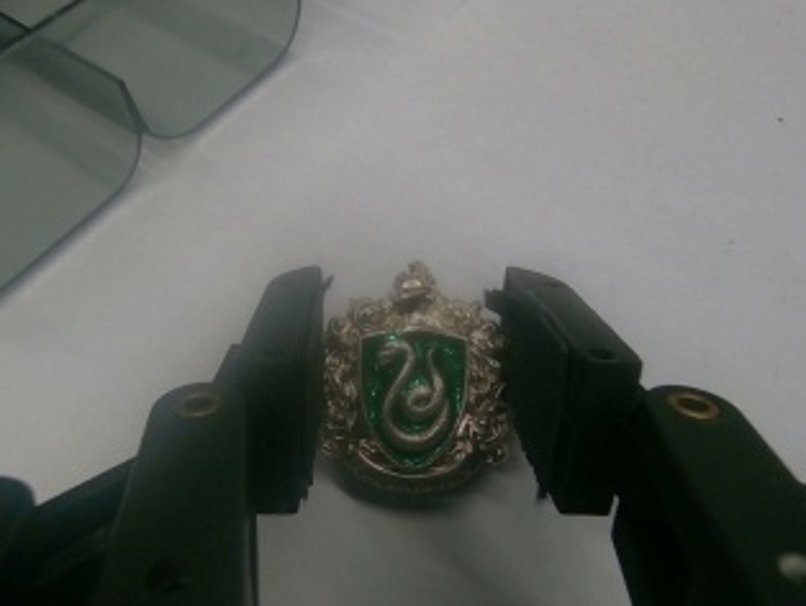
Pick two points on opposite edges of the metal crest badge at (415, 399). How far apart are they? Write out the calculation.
True span ≈ 3.9 cm
Edges: (415, 263), (415, 491)
Span in the image = 491 − 263 = 228 px
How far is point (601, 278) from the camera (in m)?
0.125
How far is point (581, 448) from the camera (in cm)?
7.3
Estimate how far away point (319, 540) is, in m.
0.098
